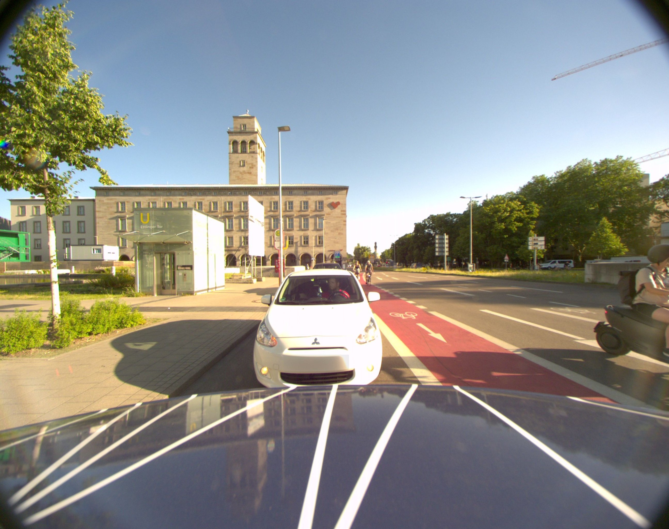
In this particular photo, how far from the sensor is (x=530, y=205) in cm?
5179

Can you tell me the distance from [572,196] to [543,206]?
9098mm

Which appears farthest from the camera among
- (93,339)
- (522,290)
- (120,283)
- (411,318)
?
(120,283)

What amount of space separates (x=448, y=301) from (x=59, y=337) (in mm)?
11028

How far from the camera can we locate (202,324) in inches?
251

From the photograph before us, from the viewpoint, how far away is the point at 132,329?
18.5 ft

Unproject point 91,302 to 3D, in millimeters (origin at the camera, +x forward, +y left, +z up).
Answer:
(9979, 10387, -1503)

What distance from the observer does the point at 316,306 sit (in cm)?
414

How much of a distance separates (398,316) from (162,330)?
648 cm

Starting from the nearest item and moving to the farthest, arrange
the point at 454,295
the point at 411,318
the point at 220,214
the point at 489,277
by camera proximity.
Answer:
the point at 411,318 < the point at 454,295 < the point at 489,277 < the point at 220,214

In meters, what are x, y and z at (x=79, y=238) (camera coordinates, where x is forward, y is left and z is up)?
(58.36, 63.72, 7.21)

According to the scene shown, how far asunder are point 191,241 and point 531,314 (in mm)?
13794

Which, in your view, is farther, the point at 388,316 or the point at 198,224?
the point at 198,224

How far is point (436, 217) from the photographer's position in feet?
248

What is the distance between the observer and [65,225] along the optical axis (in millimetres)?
58253

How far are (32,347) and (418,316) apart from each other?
8468 millimetres

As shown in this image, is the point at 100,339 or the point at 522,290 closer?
the point at 100,339

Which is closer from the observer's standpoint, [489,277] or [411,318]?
[411,318]

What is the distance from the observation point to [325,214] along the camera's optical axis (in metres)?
55.8

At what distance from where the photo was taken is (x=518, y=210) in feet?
181

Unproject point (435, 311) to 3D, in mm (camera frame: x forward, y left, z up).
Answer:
(7915, -3357, -1500)

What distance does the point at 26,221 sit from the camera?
57945 mm

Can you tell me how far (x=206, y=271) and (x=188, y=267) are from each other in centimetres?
135
